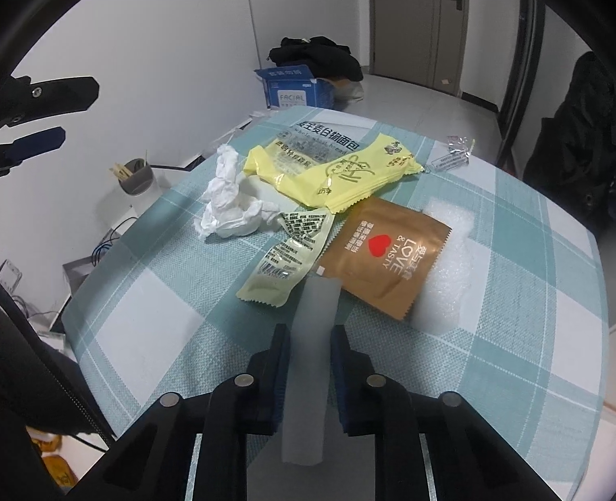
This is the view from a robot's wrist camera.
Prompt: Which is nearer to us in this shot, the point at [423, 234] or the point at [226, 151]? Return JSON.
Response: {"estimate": "point at [423, 234]"}

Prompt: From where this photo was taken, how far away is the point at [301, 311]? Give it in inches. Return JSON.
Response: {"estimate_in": 4.9}

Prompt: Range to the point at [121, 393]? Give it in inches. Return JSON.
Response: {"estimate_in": 4.0}

